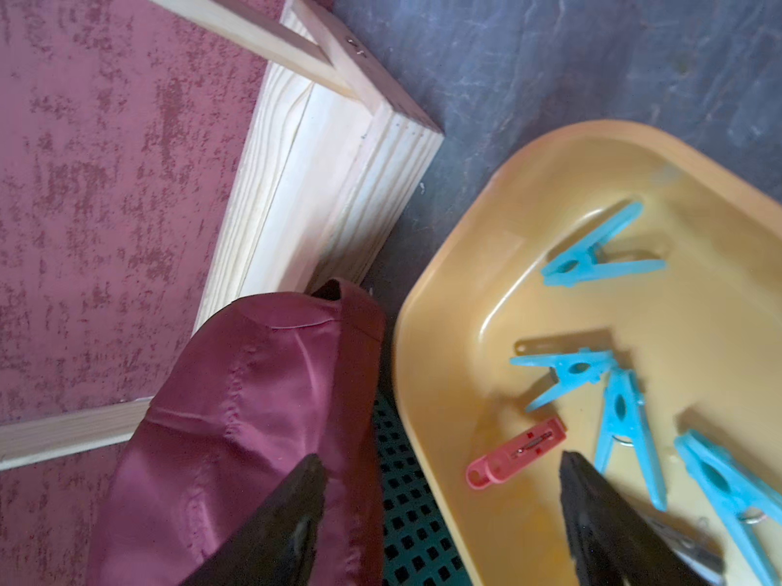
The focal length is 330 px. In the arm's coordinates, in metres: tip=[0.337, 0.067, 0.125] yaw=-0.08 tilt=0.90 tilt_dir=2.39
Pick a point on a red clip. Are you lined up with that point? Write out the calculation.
Red clip: at (515, 450)
Where the gripper would land if lowered vertically: (587, 398)
Offset right in the image ≈ -0.020 m
Offset up in the image ≈ -0.020 m
Image right, in the arm's axes = (cos(yaw), sin(yaw)) = (cos(-0.08), sin(-0.08)) = (0.997, -0.080)
Image up, in the arm's axes = (-sin(yaw), cos(yaw)) = (0.080, 0.997)
Move = offset right · image right + offset up · image up = -0.020 · (0.997, -0.080) + (-0.020) · (0.080, 0.997) = (-0.022, -0.018) m
New position = tip + move = (0.337, 0.067) + (-0.022, -0.018) = (0.315, 0.049) m
Length of the move = √((-0.022)² + (-0.018)²) = 0.028 m
Lined up (within 0.02 m)? 0.028 ≥ 0.02, so no
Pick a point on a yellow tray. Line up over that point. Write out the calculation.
Yellow tray: at (737, 355)
Where the gripper would land if lowered vertically: (587, 398)
Offset right in the image ≈ 0.059 m
Offset up in the image ≈ 0.027 m
Image right, in the arm's axes = (cos(yaw), sin(yaw)) = (cos(-0.08), sin(-0.08)) = (0.997, -0.080)
Image up, in the arm's axes = (-sin(yaw), cos(yaw)) = (0.080, 0.997)
Move = offset right · image right + offset up · image up = 0.059 · (0.997, -0.080) + 0.027 · (0.080, 0.997) = (0.061, 0.022) m
New position = tip + move = (0.337, 0.067) + (0.061, 0.022) = (0.398, 0.089) m
Length of the move = √(0.061² + 0.022²) = 0.065 m
Lined up already (within 0.02 m)? 0.065 ≥ 0.02, so no
